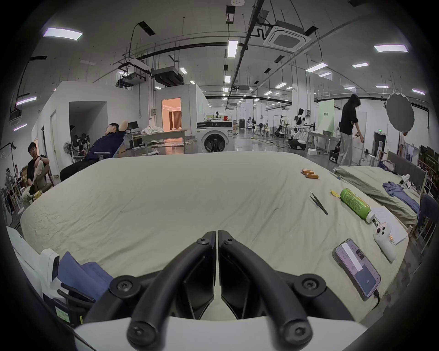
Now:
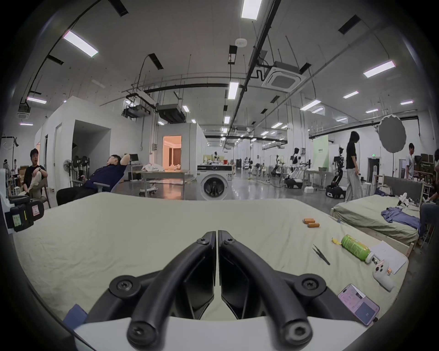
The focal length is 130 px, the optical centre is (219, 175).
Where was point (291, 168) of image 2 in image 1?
[295, 129]
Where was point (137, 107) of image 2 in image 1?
[132, 75]
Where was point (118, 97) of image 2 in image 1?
[110, 70]
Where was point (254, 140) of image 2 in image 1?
[258, 100]
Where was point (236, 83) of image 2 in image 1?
[235, 41]
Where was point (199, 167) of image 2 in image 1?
[198, 124]
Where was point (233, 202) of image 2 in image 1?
[233, 154]
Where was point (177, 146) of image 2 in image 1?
[177, 109]
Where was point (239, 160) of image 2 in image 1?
[242, 120]
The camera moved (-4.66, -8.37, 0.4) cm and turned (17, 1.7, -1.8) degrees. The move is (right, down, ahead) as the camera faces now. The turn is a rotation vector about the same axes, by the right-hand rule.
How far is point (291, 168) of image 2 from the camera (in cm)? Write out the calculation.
Same point in image 1: (295, 129)
Lens distortion: too large to triangulate
Depth ~ 463.3 cm
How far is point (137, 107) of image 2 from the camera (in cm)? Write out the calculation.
Same point in image 1: (132, 75)
Lens distortion: too large to triangulate
Depth ~ 479.9 cm
